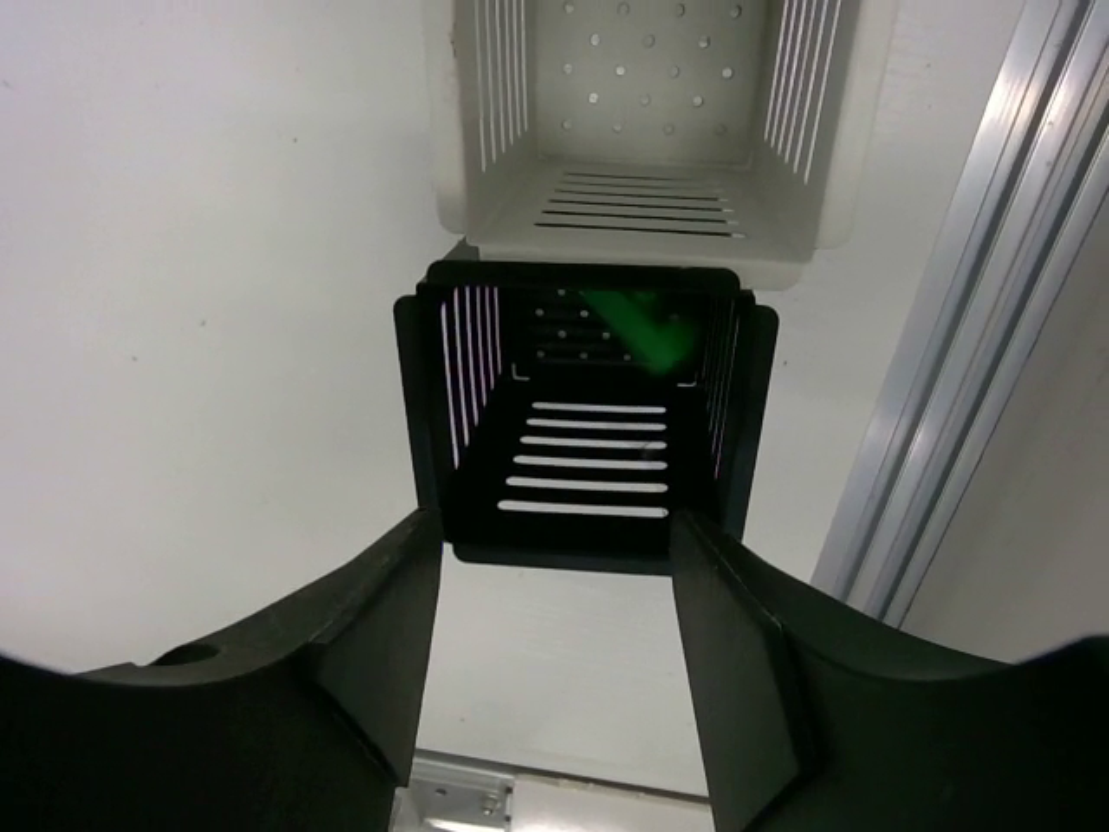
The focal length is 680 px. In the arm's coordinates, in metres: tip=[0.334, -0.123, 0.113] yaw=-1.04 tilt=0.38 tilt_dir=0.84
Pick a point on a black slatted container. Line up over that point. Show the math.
Black slatted container: at (560, 449)
Going straight down, the gripper lands at: (598, 322)
Gap right in the picture ≈ -0.008 m
Gap up in the picture ≈ -0.027 m
Picture right, in the arm's axes = (cos(yaw), sin(yaw)) = (cos(-1.04), sin(-1.04)) = (0.506, -0.862)
Picture up, in the arm's axes = (-sin(yaw), cos(yaw)) = (0.862, 0.506)
Move = gap right × picture right + gap up × picture up = -0.008 × (0.506, -0.862) + (-0.027) × (0.862, 0.506) = (-0.027, -0.007) m
Target = tip + move = (0.334, -0.123) + (-0.027, -0.007) = (0.307, -0.130) m
Length of the move = √((-0.027)² + (-0.007)²) = 0.028 m
Already lined up (within 0.02 m)? 0.028 ≥ 0.02, so no
